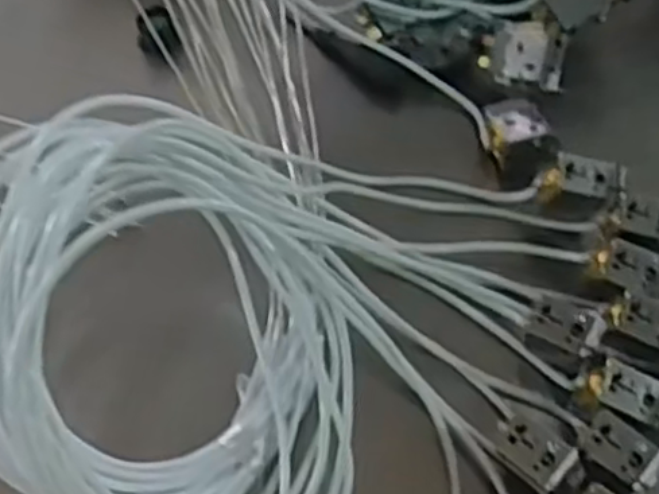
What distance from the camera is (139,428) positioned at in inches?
22.61

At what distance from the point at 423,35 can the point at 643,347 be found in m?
0.267

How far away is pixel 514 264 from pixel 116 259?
0.841ft

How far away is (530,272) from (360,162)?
157 millimetres

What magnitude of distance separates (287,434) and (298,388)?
27 mm

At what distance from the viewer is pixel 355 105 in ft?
2.110

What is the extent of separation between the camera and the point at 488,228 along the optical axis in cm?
56.8

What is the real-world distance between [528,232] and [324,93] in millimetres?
190

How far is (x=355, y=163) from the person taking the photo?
0.659m

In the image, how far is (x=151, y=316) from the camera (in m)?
0.573

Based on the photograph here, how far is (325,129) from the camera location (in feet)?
2.149

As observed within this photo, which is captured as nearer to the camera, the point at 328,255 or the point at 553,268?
the point at 328,255

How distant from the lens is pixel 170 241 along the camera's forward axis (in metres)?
0.572

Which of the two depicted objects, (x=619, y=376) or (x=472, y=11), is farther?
(x=472, y=11)

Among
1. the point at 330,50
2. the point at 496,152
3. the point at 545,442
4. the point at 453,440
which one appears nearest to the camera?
the point at 545,442

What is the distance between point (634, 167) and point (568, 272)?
145 millimetres

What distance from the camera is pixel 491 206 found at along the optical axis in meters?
0.547

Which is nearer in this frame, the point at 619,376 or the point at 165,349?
the point at 619,376

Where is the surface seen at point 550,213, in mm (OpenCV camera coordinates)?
(137, -21, 550)

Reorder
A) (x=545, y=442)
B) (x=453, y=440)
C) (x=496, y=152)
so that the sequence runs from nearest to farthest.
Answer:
(x=545, y=442), (x=453, y=440), (x=496, y=152)

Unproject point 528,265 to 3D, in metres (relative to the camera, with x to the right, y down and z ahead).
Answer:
(0.129, 0.012, 0.574)

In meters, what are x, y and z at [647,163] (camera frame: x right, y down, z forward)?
(0.230, -0.060, 0.642)

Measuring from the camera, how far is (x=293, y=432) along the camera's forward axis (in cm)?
44.4
